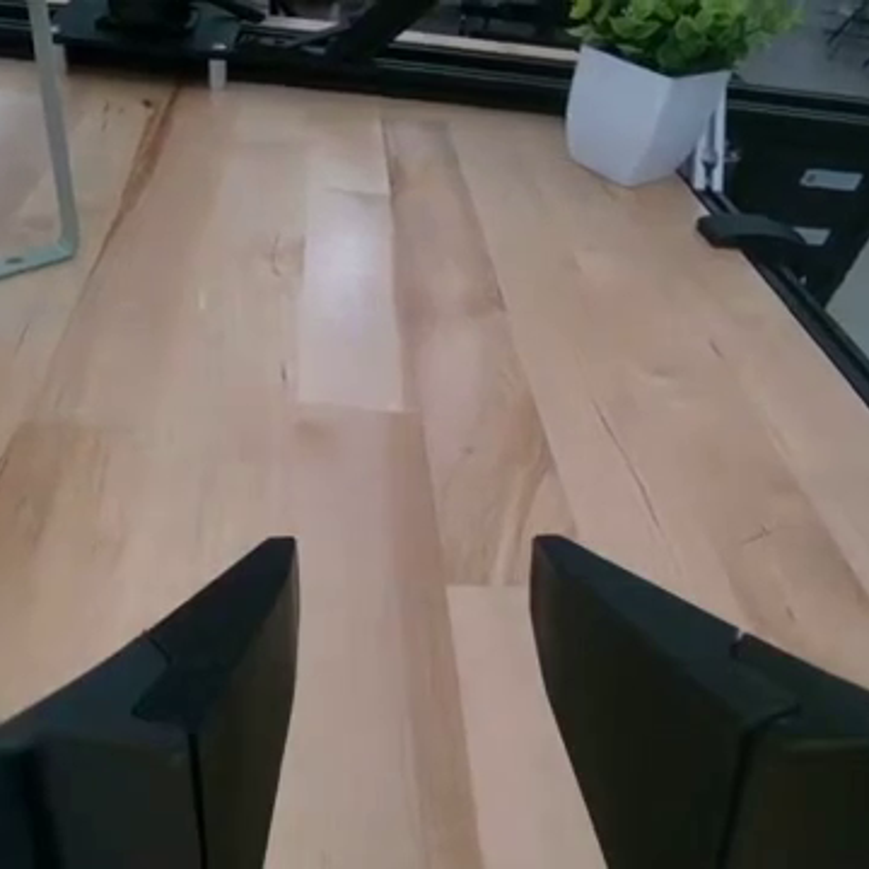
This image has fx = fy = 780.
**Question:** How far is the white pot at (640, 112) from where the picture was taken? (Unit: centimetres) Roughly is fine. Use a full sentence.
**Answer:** Seen from the camera, the white pot at (640, 112) lies at a depth of 44 centimetres.

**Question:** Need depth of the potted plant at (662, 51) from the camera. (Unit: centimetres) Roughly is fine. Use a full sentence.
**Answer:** The potted plant at (662, 51) has a depth from the camera of 42 centimetres.

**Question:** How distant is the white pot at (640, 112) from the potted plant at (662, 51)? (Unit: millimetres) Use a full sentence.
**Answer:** The actual distance between the potted plant at (662, 51) and the white pot at (640, 112) is close to 33 millimetres.

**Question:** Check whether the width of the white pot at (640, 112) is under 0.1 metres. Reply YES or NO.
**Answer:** YES

